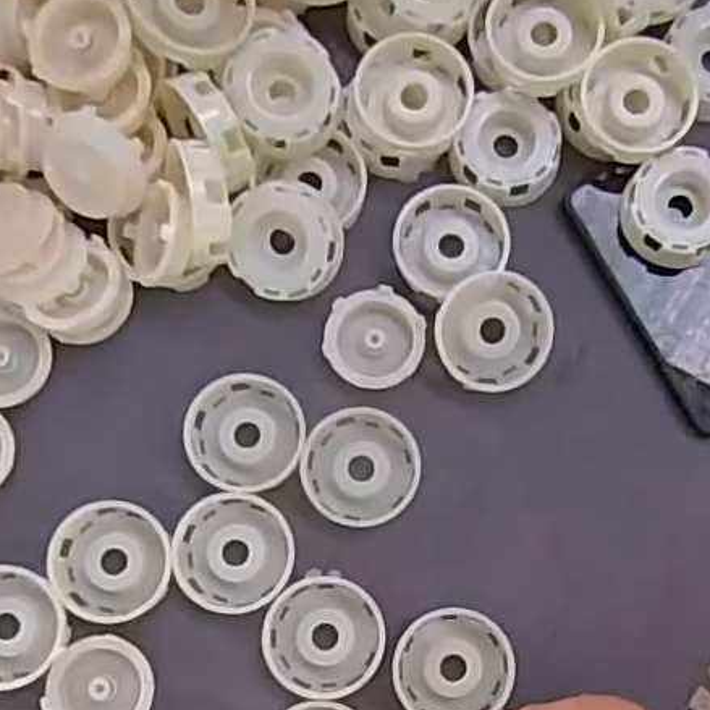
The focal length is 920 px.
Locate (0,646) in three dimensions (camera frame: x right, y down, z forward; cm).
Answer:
(-18.0, 15.1, 47.5)

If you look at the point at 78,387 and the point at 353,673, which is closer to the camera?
the point at 353,673

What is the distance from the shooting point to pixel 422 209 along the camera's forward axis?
52.3 centimetres

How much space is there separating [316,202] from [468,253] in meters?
0.085

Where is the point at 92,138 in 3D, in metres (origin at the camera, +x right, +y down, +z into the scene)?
(-0.124, -0.100, 0.485)

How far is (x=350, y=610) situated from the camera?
479mm

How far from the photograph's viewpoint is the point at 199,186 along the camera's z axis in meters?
0.468

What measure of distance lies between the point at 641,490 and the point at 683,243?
13.2cm

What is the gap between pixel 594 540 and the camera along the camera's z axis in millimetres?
484

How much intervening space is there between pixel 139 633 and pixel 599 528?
24.9cm

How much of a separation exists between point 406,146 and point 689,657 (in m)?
0.312

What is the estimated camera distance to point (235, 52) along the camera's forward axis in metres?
0.506

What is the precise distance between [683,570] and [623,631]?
0.152 ft

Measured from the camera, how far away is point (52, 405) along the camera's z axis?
51.4 centimetres

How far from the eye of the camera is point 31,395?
510 millimetres

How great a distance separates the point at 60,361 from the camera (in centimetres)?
51.3

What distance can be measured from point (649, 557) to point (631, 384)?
3.74 inches

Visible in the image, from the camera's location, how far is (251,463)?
1.608ft

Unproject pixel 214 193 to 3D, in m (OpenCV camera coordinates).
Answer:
(-0.065, -0.074, 0.472)

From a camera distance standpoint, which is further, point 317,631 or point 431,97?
point 431,97
